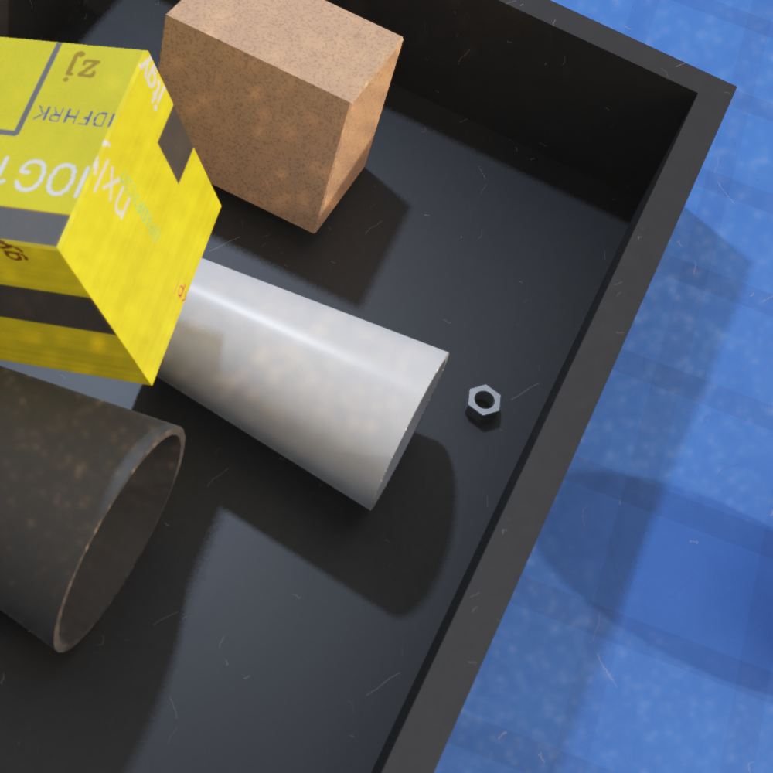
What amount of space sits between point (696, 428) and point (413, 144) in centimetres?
18.2

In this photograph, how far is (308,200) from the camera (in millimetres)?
544

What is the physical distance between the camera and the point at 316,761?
450 mm

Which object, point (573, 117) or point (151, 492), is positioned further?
point (573, 117)

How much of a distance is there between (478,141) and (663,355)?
5.26 inches

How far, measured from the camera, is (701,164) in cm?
52.8

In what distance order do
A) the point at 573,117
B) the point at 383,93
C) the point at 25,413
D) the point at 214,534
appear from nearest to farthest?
1. the point at 25,413
2. the point at 214,534
3. the point at 383,93
4. the point at 573,117

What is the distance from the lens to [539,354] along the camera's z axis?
0.555 metres

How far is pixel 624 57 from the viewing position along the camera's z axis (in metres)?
0.552

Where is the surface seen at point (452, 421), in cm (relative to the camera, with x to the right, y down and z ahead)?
(2.7, 1.4, 53.0)

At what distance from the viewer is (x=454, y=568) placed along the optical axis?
49.7cm

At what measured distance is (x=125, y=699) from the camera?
1.475 feet

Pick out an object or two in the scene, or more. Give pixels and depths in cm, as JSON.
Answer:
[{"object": "box", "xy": [278, 97], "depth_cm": 51.4}]

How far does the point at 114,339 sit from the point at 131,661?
12.8 cm

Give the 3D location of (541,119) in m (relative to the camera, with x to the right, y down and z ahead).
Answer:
(0.071, -0.122, 0.597)

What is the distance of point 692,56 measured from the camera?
671 mm

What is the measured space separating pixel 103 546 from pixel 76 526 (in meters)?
0.077
